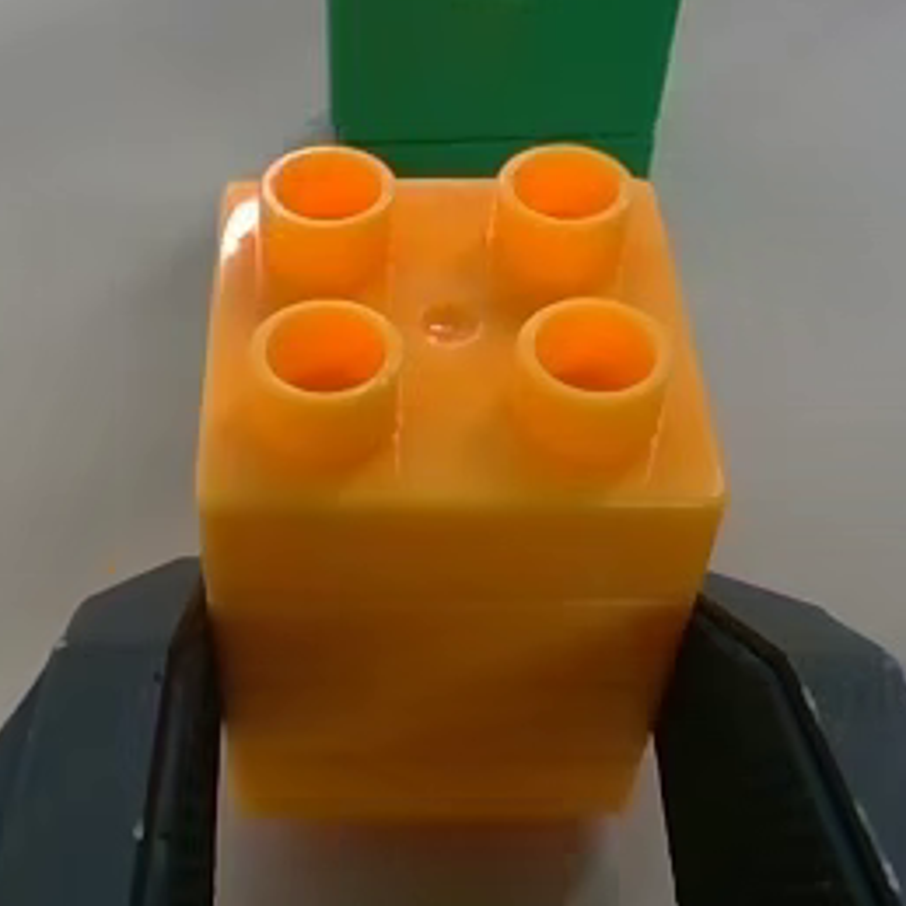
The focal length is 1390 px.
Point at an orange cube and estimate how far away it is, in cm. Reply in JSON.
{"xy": [459, 449], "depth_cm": 8.4}
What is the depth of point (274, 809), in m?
0.098
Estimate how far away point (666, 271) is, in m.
0.093
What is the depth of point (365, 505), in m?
0.081
